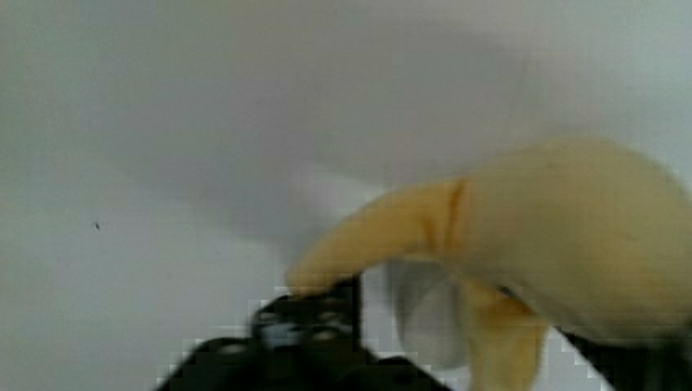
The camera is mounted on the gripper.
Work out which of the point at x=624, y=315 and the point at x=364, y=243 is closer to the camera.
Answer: point at x=624, y=315
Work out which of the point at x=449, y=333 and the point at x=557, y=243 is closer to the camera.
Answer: point at x=557, y=243
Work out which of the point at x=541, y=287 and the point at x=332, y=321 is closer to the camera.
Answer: point at x=332, y=321
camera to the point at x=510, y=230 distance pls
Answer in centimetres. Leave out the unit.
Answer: 15.5
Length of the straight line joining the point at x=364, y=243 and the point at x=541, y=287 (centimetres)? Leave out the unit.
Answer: 5.4
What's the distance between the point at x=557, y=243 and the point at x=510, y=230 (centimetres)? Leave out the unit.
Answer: 1.4
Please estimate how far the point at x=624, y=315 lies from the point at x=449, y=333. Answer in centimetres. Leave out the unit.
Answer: 5.9
